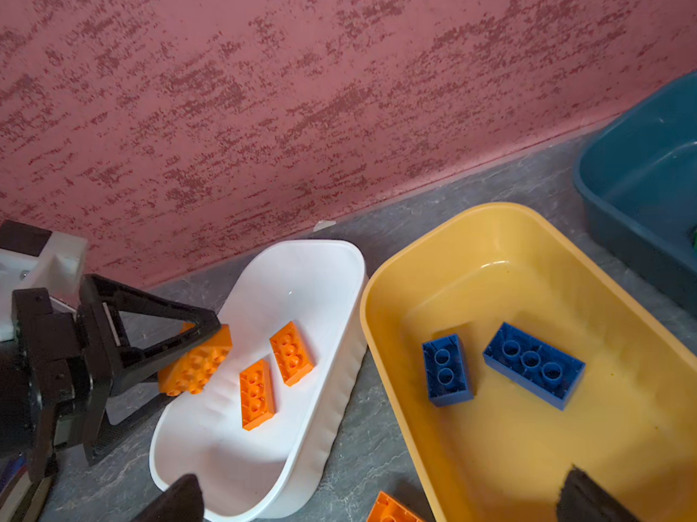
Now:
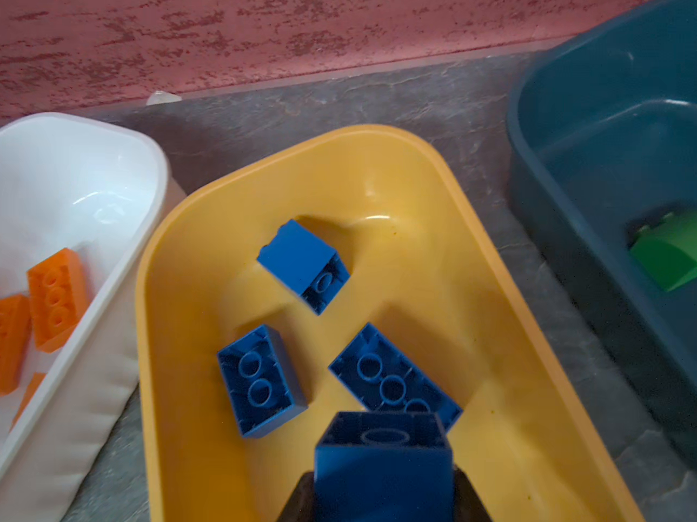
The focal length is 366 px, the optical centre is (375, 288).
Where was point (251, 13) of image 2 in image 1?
[383, 160]
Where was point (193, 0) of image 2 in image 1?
[349, 162]
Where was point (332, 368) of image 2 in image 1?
[485, 353]
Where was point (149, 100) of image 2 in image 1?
[315, 228]
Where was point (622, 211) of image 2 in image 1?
[681, 222]
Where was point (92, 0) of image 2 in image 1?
[291, 177]
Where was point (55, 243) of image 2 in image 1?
[282, 321]
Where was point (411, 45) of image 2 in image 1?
[490, 152]
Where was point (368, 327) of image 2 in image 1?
[505, 325]
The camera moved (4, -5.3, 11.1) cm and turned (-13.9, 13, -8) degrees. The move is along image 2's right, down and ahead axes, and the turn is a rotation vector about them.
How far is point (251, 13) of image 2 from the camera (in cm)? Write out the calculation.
In image 1: (383, 160)
Lens distortion: small, but non-square pixels can throw off triangulation
Depth ≈ 29.5 cm
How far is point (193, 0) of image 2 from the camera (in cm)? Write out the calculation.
In image 1: (349, 162)
Lens distortion: small, but non-square pixels can throw off triangulation
Depth ≈ 28.5 cm
